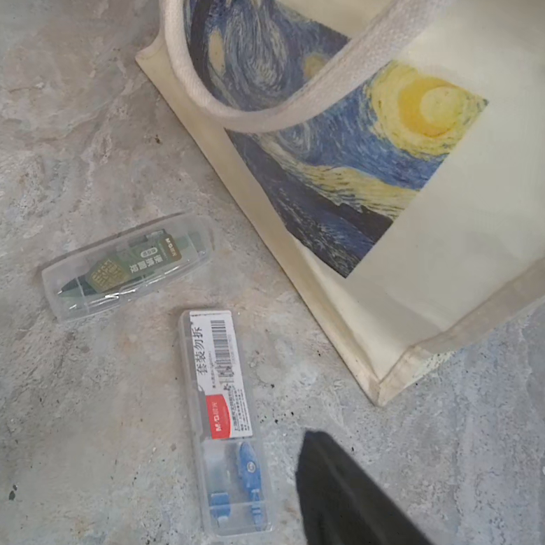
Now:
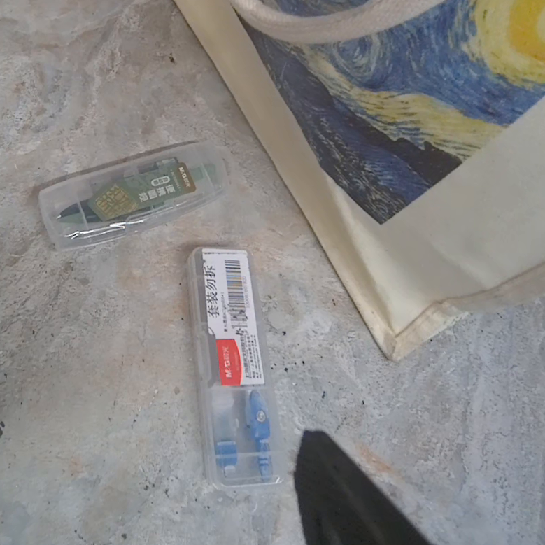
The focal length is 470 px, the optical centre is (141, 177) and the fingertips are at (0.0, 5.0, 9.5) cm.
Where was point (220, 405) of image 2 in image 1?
[212, 458]
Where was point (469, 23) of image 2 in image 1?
[370, 111]
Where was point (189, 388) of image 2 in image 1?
[184, 444]
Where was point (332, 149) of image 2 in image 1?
[293, 214]
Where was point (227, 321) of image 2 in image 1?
[215, 378]
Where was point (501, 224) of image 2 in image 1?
[438, 272]
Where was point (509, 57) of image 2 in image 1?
[406, 135]
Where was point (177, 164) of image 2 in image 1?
[164, 236]
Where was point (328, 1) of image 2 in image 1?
[265, 96]
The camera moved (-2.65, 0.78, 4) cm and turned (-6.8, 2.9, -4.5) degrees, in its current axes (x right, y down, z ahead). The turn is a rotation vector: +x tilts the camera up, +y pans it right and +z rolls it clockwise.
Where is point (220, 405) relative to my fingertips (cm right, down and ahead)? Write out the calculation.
Match in image 1: (212, 458)
Lens distortion: small
With the camera's turn undone = (212, 458) rotated by (6.8, -2.9, 4.5) degrees = (166, 389)
Disparity in x = 166 - 220 = -54 px
Pixels from centre = 166 - 141 = 25 px
Depth = (focal length * move right - pixels from centre * move ahead) / disparity = (470 * (-2.65) - 25 * 4) / (-54) = (-1245.5 - 100) / (-54) = -1345.5 / (-54) = 24.9 cm
Right of the camera: about 4.2 cm
Down from the camera: about 11.3 cm
Offset = (right, down, depth) - fingertips = (4.2, 11.3, 24.9) - (0.0, 5.0, 9.5) = (4.2, 6.3, 15.4) cm
Would the fingertips close on that exact spot? no
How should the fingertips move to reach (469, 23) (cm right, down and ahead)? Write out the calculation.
Match in image 1: (370, 111)
Lens distortion: small
With the camera's turn undone = (370, 111) rotated by (6.8, -2.9, 4.5) degrees = (352, 73)
Disparity in x = 352 - 469 = -117 px
Pixels from centre = 352 - 141 = 211 px
Depth = (focal length * move right - pixels from centre * move ahead) / disparity = (470 * (-2.65) - 211 * 4) / (-117) = (-1245.5 - 844) / (-117) = -2089.5 / (-117) = 17.9 cm
Right of the camera: about 12.5 cm
Down from the camera: about -5.5 cm
Offset = (right, down, depth) - fingertips = (12.5, -5.5, 17.9) - (0.0, 5.0, 9.5) = (12.5, -10.5, 8.4) cm
Would the fingertips close on that exact spot? no
